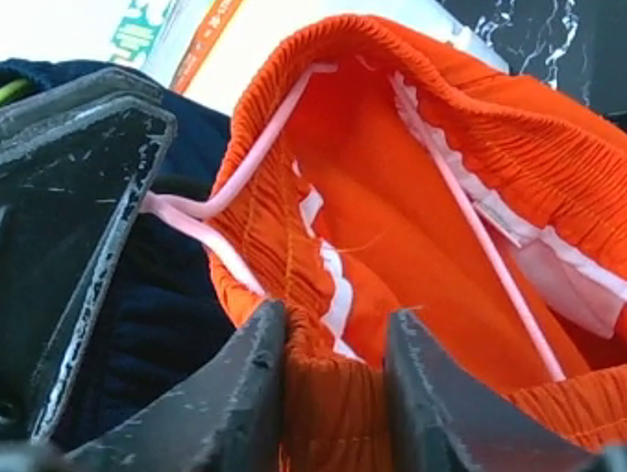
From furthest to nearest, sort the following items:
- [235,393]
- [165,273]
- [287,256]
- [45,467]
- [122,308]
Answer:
[165,273]
[122,308]
[287,256]
[235,393]
[45,467]

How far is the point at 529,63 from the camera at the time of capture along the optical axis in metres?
0.75

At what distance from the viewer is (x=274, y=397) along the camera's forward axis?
0.379 ft

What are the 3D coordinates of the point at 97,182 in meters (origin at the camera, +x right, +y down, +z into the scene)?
(-0.043, -0.011, 0.147)

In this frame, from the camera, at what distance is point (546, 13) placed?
0.76 meters

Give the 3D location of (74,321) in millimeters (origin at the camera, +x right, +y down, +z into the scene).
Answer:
(-50, 18, 156)

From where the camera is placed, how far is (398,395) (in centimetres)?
11.7

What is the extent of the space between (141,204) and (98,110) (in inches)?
0.86

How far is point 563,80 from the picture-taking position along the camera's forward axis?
71.3 centimetres

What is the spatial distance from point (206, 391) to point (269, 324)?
0.112ft

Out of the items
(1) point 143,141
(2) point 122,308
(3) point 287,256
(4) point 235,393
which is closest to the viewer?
(4) point 235,393

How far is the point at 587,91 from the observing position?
2.251 ft

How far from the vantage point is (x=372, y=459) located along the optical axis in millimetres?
133

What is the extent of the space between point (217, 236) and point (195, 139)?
26.3cm

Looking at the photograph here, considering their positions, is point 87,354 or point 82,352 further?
point 87,354

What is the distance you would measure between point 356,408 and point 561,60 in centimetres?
67.2

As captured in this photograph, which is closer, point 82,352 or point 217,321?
point 82,352

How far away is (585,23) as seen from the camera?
0.72m

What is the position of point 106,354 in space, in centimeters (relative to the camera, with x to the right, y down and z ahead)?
(-9.0, 5.2, 32.0)

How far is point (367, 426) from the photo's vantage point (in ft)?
0.44

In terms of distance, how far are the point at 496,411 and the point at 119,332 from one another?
0.875ft

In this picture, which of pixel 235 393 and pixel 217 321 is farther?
pixel 217 321

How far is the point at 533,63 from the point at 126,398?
59.2 cm
